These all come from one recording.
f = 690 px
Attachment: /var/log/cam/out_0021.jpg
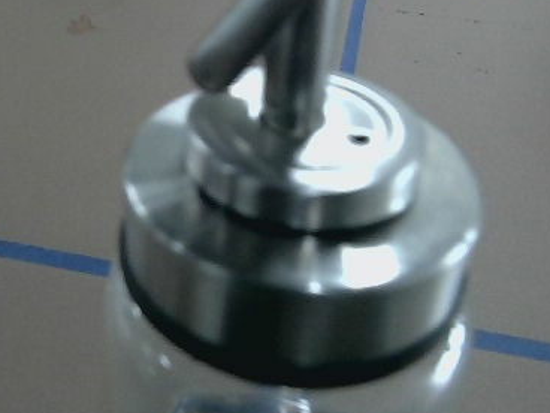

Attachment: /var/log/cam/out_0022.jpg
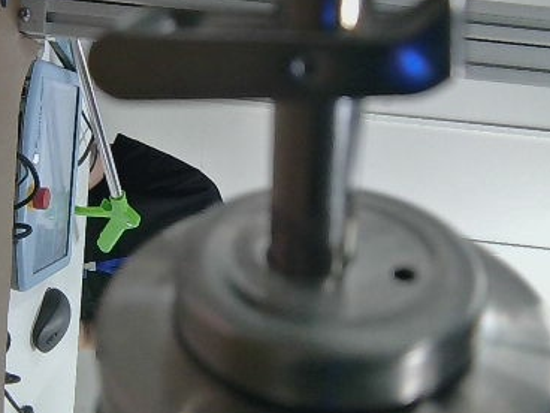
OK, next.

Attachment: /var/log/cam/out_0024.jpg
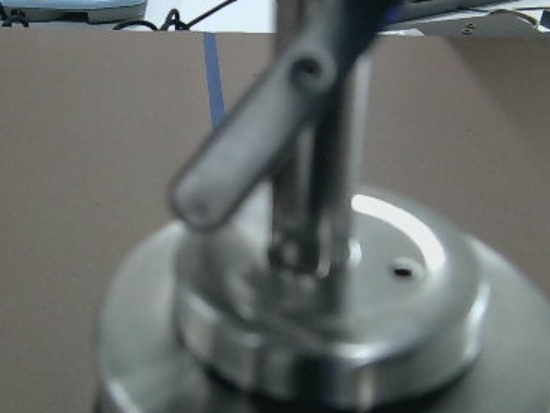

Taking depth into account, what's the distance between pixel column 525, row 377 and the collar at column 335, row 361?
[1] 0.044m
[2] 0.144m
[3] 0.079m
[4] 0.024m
1
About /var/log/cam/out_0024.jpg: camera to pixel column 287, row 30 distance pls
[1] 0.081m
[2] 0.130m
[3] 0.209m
2
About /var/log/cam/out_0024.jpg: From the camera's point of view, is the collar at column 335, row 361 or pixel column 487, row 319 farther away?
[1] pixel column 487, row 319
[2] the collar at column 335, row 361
1
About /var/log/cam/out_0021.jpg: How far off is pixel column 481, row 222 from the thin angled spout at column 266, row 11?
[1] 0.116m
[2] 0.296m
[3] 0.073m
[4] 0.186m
2
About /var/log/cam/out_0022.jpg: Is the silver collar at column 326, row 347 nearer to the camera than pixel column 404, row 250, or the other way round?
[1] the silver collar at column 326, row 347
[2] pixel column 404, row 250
1
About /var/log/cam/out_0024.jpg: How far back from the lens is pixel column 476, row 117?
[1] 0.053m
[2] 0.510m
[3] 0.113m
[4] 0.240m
2
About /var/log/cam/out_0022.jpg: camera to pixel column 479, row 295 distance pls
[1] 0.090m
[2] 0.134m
2
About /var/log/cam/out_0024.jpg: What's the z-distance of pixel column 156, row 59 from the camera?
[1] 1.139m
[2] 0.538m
2
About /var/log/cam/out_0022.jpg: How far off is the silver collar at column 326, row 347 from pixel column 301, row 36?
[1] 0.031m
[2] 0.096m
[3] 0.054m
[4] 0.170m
3
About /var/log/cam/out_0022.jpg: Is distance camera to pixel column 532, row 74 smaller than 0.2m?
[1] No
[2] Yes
1
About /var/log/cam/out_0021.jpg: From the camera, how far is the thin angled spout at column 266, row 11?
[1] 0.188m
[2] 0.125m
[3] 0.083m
3
